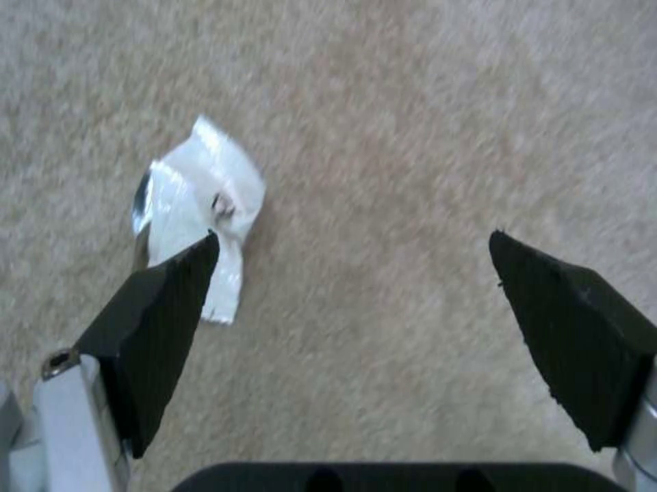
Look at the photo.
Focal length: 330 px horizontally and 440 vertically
Which object lies further away from the lens, the point at (434,432) or the point at (183,101)? -> point at (183,101)
Which object lies further away from the lens, the paper seen at (199,204) or the point at (126,348)? -> paper seen at (199,204)
Which object lies further away from the lens, the point at (225,286) or the point at (518,374)? -> point at (518,374)
How far away from the viewer does the point at (387,320) sit in inches? Roughly is fine. Number only. -> 7
What's the z-distance of the point at (352,218) from the camera in inches? Roughly is fine. Number only. -> 8
